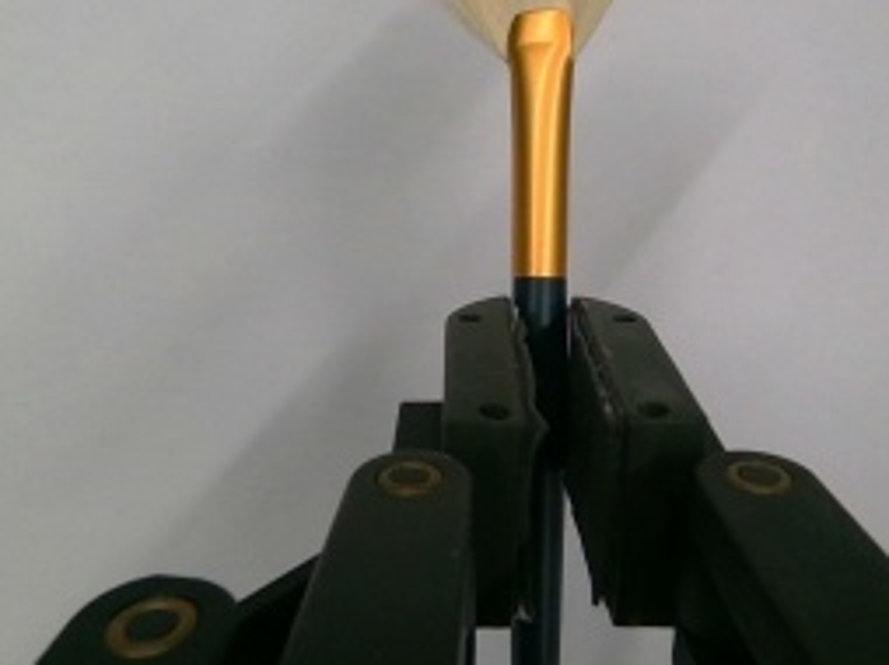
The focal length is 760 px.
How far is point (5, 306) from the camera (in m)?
0.135
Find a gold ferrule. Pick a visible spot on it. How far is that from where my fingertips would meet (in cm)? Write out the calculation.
Where the fingertips would meet: pixel (559, 407), depth ≈ 11.2 cm
Gold ferrule: pixel (537, 47), depth ≈ 8.9 cm
Forward = object depth - fingertip depth = 8.9 - 11.2 = -2.3 cm
Right of the fingertips ≈ -0.5 cm
Down from the fingertips ≈ -4.4 cm
Straight-line distance = sqrt(forward^2 + right^2 + down^2) = sqrt((-2.3)^2 + (-0.5)^2 + (-4.4)^2) = 5.0 cm
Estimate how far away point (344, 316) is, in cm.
14.1
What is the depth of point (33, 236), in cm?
13.8
